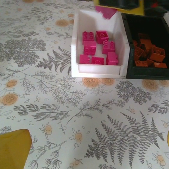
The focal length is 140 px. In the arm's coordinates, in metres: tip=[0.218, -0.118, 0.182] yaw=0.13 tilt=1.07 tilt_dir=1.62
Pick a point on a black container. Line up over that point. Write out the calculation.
Black container: pixel (151, 74)
Where the gripper would land: (84, 162)
Offset right in the image ≈ 0.143 m
Offset up in the image ≈ 0.171 m
Image right, in the arm's axes = (cos(yaw), sin(yaw)) = (cos(0.13), sin(0.13)) = (0.992, 0.130)
Image up, in the arm's axes = (-sin(yaw), cos(yaw)) = (-0.130, 0.992)
Move = offset right · image right + offset up · image up = 0.143 · (0.992, 0.130) + 0.171 · (-0.130, 0.992) = (0.120, 0.188) m
Goal = tip + move = (0.218, -0.118) + (0.120, 0.188) = (0.338, 0.070) m
Distance to move = √(0.120² + 0.188²) = 0.223 m
Lined up already (within 0.02 m)? 0.223 ≥ 0.02, so no
